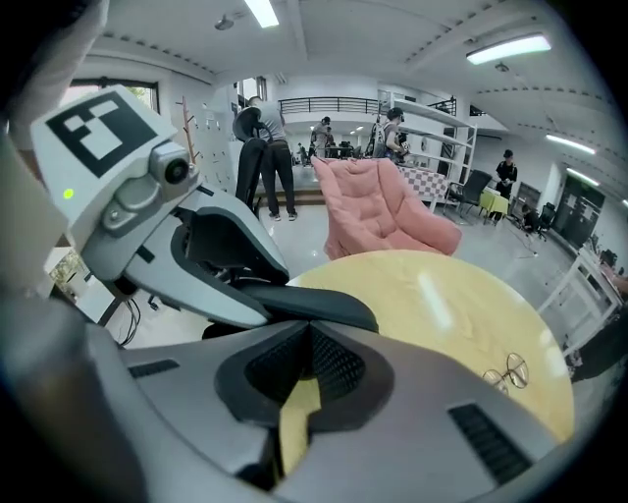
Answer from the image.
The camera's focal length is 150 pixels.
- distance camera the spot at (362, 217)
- 87.8 centimeters.
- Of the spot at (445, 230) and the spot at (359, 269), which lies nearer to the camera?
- The spot at (359, 269).
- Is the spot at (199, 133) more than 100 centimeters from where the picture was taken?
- Yes.
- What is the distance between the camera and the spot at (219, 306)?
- 7.7 centimeters.
